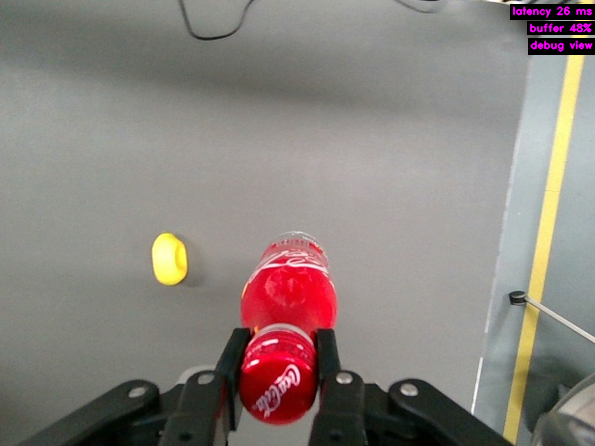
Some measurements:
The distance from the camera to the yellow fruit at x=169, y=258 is 59 cm.
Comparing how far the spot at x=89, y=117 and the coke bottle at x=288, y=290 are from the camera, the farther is the spot at x=89, y=117.
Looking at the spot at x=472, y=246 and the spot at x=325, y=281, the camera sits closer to the spot at x=325, y=281.
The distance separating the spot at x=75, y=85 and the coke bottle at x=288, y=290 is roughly 62 cm.
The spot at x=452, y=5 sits 60 cm from the camera.
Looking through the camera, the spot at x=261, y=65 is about 61 cm away.
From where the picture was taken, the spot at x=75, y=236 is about 63 cm away.
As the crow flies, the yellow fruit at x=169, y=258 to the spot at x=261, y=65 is 35 cm.
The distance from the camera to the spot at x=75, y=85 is 60 cm.
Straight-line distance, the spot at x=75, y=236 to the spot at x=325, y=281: 59 cm.
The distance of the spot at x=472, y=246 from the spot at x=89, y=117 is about 68 cm.
